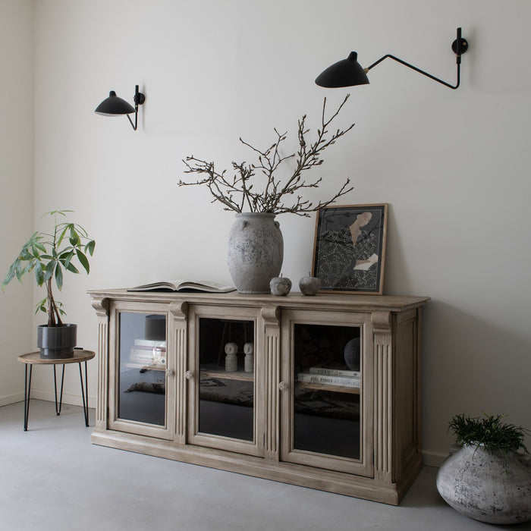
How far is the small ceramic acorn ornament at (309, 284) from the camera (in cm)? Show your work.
Endpoints: (299, 285), (320, 285)
True size ≈ 9.7 cm
Size in the image = 320 - 299 = 21 px
Focal length ≈ 490 px
Depth = focal length * true size / size in the image = 490 * 9.7 / 21 = 226.3 cm
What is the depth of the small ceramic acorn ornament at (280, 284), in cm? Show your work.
Endpoints: (269, 285), (291, 285)
True size ≈ 9.6 cm
Size in the image = 291 - 269 = 22 px
Depth = focal length * true size / size in the image = 490 * 9.6 / 22 = 213.8 cm
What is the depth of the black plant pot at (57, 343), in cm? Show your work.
Endpoints: (37, 341), (76, 341)
True size ≈ 21.4 cm
Size in the image = 76 - 37 = 39 px
Depth = focal length * true size / size in the image = 490 * 21.4 / 39 = 268.9 cm
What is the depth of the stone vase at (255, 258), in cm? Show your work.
Endpoints: (255, 212), (255, 293)
True size ≈ 37.6 cm
Size in the image = 293 - 212 = 81 px
Depth = focal length * true size / size in the image = 490 * 37.6 / 81 = 227.5 cm
